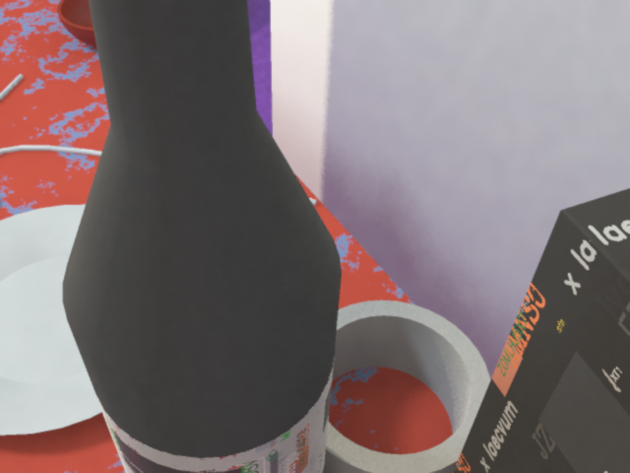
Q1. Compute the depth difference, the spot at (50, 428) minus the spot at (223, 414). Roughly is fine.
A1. 17 centimetres.

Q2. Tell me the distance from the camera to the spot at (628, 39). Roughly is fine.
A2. 54 centimetres.

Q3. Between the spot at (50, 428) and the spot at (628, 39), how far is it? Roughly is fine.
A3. 50 centimetres.

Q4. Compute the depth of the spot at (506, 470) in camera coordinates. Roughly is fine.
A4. 25 centimetres.

